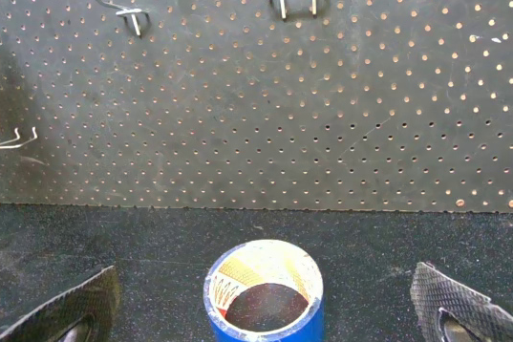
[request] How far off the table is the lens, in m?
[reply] Roughly 0.232 metres.
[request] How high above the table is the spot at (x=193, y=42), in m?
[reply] Roughly 0.198 metres.
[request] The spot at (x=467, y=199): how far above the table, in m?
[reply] Roughly 0.018 metres.
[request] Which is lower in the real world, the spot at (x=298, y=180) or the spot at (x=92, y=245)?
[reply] The spot at (x=92, y=245).
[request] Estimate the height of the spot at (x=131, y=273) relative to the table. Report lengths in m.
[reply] Roughly 0.000 metres.
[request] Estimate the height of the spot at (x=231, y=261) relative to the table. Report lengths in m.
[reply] Roughly 0.047 metres.
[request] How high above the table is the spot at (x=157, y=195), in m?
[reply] Roughly 0.018 metres.
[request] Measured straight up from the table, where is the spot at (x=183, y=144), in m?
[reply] Roughly 0.087 metres.
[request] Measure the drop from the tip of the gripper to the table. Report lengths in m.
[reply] Roughly 0.157 metres.
